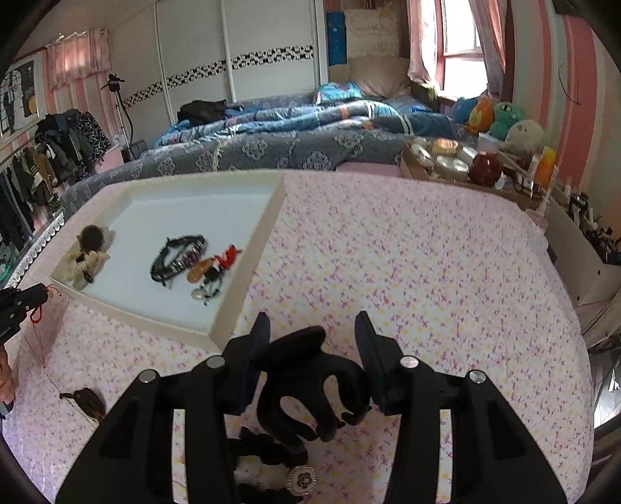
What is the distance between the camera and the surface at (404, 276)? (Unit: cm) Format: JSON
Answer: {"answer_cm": 21.6}
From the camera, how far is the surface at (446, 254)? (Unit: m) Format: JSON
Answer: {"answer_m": 0.233}
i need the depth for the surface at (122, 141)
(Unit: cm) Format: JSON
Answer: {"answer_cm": 218.6}
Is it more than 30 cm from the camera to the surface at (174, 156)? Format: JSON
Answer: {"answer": true}
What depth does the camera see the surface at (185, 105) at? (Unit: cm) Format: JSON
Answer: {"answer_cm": 182.8}
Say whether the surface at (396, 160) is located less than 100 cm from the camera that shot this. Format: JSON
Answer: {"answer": true}
